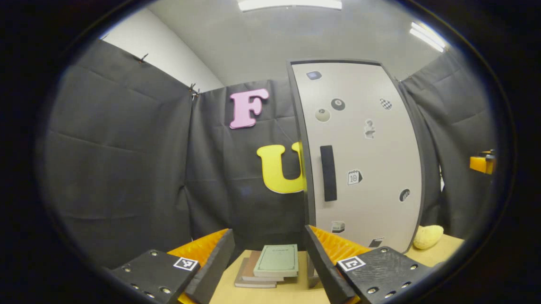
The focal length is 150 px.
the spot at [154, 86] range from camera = 72.2 centimeters.
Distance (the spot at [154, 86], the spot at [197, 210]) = 102.6 centimeters.
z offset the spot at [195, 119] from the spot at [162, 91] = 25.4 centimeters.
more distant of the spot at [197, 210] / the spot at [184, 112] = The spot at [184, 112].
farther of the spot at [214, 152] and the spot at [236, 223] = The spot at [214, 152].
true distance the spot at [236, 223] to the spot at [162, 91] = 116.9 centimeters.
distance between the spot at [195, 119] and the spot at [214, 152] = 36.0 centimeters.
